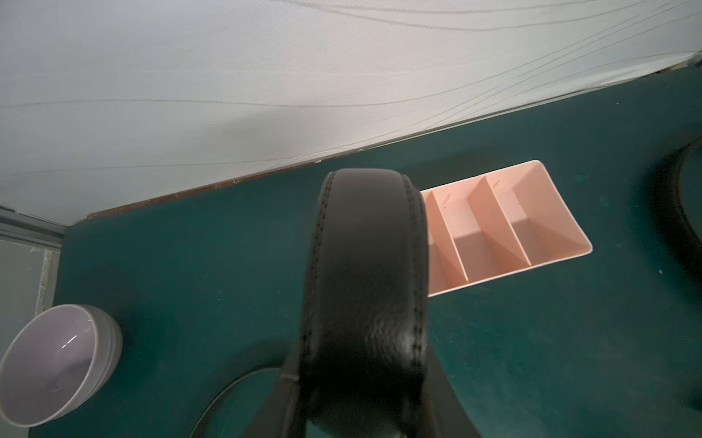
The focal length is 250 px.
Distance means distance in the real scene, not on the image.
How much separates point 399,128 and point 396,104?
0.051 metres

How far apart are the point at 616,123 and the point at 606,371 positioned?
0.352 meters

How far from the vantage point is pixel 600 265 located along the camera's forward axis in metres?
0.323

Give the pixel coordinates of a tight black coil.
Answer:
[364,283]

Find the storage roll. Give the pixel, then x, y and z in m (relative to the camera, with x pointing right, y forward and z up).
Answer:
[490,219], at (0.187, 0.322, -0.007)

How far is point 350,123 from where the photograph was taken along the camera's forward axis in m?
0.382

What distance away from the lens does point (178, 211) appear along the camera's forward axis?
409 millimetres

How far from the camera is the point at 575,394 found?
279 mm

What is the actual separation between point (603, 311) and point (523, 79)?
322 millimetres

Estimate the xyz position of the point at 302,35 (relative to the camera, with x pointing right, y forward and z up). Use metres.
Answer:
(-0.049, 0.262, 0.179)

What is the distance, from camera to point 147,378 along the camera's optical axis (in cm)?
32.5

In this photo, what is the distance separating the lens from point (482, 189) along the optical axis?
0.328 meters

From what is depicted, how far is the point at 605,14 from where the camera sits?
12.66 inches

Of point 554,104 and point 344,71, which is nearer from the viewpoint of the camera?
point 344,71

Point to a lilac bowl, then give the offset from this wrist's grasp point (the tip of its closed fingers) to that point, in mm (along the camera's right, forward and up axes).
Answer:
[57, 360], offset (-383, 227, -131)

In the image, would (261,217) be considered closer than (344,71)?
No

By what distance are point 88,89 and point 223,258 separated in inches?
9.29

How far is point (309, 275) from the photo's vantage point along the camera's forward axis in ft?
0.236

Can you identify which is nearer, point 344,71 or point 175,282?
point 344,71

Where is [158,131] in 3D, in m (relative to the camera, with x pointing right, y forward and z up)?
(-0.247, 0.319, 0.101)
